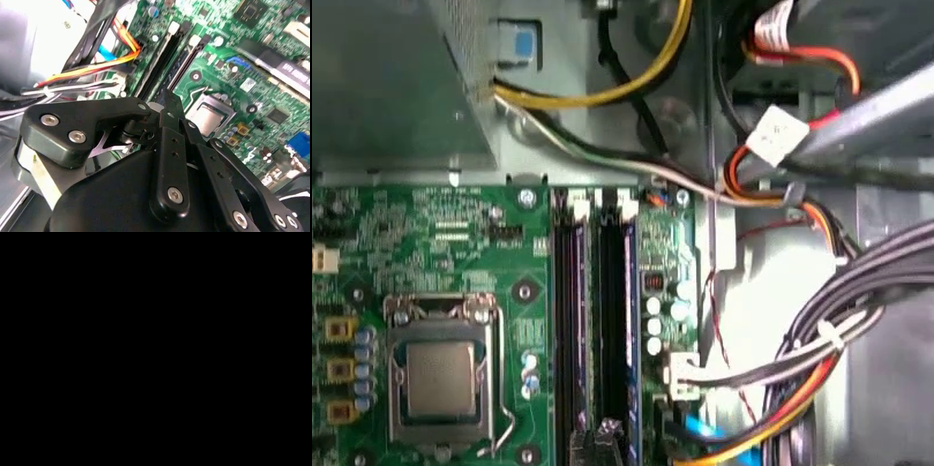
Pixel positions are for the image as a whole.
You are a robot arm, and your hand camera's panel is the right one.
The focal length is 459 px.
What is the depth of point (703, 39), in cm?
22.7
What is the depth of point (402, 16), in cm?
8.9
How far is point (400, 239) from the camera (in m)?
0.209
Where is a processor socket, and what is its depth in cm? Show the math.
Location: (442, 381)
Endpoints: (439, 342), (443, 418)
Size in the image = √((443 - 439)² + (418 - 342)²) = 76 px
Real size ≈ 3.4 cm
Depth = focal length · real size / size in the image = 459 · 3.4 / 76 = 20.5 cm
